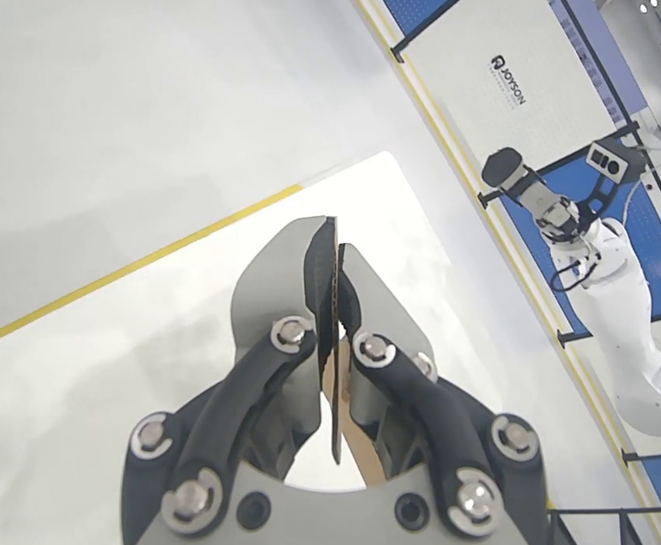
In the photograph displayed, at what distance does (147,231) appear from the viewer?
3.266 ft

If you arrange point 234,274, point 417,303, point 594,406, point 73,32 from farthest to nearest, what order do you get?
1. point 594,406
2. point 73,32
3. point 417,303
4. point 234,274

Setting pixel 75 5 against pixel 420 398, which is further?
pixel 75 5

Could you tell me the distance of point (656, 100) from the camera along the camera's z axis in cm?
514.8

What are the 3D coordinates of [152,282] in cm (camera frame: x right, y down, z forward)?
(-15.8, 0.9, 33.1)

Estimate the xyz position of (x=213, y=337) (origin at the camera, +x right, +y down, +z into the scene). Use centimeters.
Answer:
(-11.1, 6.2, 35.7)

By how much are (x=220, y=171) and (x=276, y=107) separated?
0.517 metres

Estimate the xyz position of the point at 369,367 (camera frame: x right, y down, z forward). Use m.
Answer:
(0.009, 0.021, 0.084)

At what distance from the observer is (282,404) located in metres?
0.086

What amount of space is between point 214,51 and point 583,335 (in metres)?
3.455

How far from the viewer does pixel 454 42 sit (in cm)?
263.4

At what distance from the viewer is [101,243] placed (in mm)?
902

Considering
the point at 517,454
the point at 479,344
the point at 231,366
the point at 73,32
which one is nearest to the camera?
the point at 517,454

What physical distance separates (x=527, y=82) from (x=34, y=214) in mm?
2916

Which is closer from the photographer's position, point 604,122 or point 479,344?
point 479,344

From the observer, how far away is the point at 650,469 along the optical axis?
9.780 ft

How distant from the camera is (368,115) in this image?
7.093 feet

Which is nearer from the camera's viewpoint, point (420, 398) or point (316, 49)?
point (420, 398)

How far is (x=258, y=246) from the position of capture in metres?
0.433

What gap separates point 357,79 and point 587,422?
3235mm

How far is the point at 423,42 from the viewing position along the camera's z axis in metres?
2.752

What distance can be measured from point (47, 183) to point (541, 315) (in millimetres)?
3421

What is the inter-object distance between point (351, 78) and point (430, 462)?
7.961 ft
